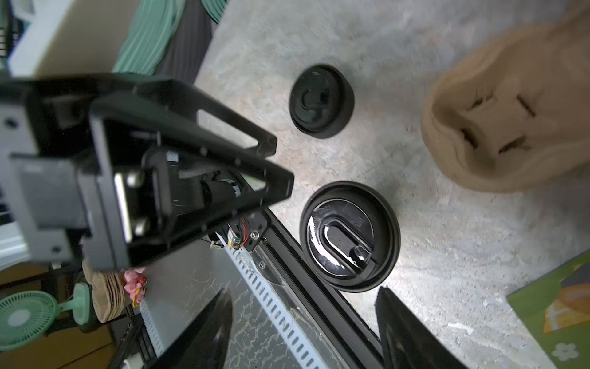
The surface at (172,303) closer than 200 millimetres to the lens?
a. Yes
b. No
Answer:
b
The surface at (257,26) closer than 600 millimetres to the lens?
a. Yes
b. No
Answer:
a
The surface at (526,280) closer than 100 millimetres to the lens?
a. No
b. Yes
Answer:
a
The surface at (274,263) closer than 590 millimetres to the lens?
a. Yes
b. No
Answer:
a
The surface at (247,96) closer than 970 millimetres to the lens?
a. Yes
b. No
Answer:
a
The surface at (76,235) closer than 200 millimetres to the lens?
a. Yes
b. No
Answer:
a
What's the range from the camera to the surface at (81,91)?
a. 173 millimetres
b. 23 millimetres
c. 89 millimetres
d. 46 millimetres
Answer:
c
